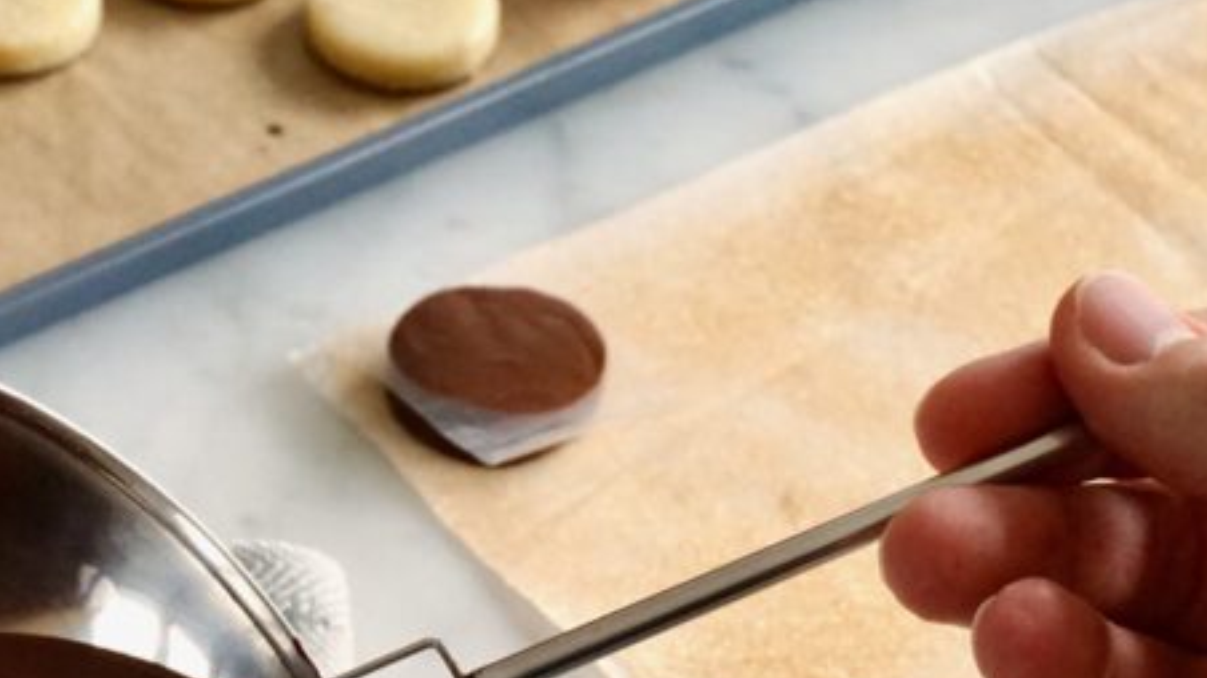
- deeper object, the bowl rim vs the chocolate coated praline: The chocolate coated praline
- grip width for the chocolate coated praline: 3.9 cm
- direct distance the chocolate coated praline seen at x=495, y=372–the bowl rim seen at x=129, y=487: 13.0 cm
